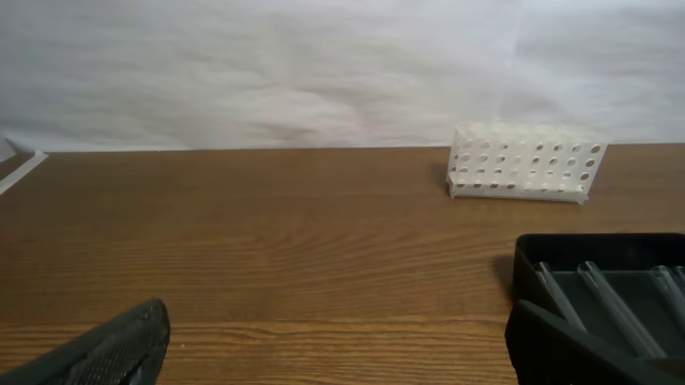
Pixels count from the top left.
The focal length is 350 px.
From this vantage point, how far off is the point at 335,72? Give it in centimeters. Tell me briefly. The estimated depth of the point at 335,72 from the camera is 57.1 centimeters.
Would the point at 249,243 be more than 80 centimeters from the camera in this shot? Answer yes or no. no
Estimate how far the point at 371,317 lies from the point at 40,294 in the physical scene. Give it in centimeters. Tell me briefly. Between the point at 40,294 and the point at 371,317, the distance is 32.1 centimeters.
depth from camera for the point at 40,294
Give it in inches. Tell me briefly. The z-distance from the camera to the point at 40,294 is 13.1 inches.
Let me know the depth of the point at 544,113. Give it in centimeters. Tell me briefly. In camera coordinates, the point at 544,113 has a depth of 60.8 centimeters.
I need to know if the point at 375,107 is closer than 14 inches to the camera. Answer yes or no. no
